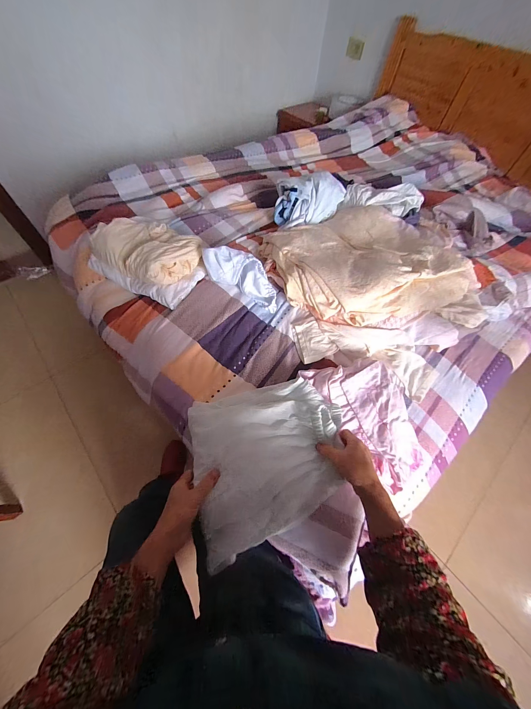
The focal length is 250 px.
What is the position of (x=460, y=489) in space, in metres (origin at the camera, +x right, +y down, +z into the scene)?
(0.789, 0.547, 0.998)

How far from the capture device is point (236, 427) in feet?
1.538

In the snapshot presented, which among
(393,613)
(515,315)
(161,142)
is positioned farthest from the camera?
(161,142)

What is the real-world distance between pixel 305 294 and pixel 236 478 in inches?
17.73

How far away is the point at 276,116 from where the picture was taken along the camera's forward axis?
5.514 feet

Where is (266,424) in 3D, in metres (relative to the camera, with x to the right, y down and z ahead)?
(0.002, 0.137, 0.486)

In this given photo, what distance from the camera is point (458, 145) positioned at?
114.2 centimetres

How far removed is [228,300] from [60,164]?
1.476m

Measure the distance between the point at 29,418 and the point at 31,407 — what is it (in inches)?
1.87

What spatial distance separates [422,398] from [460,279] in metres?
0.348

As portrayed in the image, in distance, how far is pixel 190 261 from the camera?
69.4 centimetres

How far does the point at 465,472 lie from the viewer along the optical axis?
39.79 inches

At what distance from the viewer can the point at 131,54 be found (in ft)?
4.155

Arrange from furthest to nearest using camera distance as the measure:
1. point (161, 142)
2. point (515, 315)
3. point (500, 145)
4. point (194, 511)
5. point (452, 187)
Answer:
point (161, 142)
point (500, 145)
point (452, 187)
point (515, 315)
point (194, 511)

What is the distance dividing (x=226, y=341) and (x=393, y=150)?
4.496 ft

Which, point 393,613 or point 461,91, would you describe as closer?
point 393,613

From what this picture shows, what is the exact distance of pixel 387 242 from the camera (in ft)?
2.568

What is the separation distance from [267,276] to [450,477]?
1098 mm

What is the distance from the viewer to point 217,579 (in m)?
0.463

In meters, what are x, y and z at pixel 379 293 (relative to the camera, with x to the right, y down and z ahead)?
(0.278, -0.150, 0.601)

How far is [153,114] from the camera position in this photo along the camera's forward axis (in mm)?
1448

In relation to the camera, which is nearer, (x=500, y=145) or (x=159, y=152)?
(x=500, y=145)

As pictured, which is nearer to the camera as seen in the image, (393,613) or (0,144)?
(393,613)
